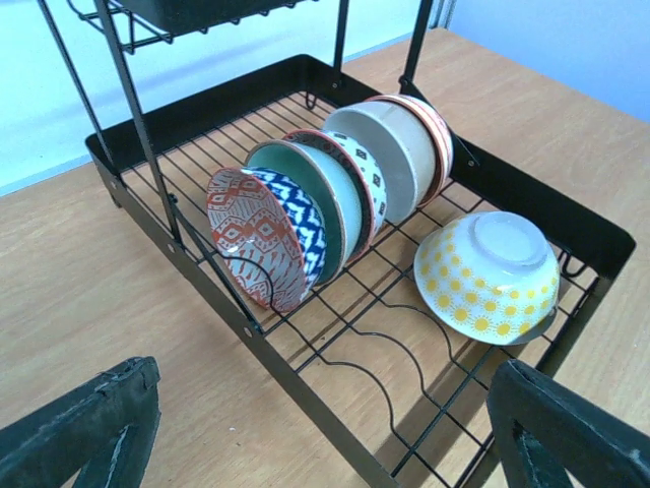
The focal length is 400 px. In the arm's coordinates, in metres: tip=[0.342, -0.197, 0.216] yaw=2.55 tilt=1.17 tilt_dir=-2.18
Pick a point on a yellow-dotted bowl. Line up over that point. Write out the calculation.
Yellow-dotted bowl: at (489, 276)
Where the gripper would land: below the picture
Offset right in the picture: about 0.125 m
Offset up in the picture: about 0.136 m
Picture right, in the arm's axes = (cos(yaw), sin(yaw)) = (cos(2.55), sin(2.55)) = (-0.830, 0.558)
Picture up, in the arm's axes = (-sin(yaw), cos(yaw)) = (-0.558, -0.830)
Move = offset right * picture right + offset up * picture up = 0.125 * (-0.830, 0.558) + 0.136 * (-0.558, -0.830) = (-0.180, -0.043) m
Goal = tip + move = (0.342, -0.197) + (-0.180, -0.043) = (0.162, -0.240) m
Distance to move = sqrt((-0.180)^2 + (-0.043)^2) = 0.185 m
Lined up already (within 0.02 m)? 0.185 >= 0.02, so no
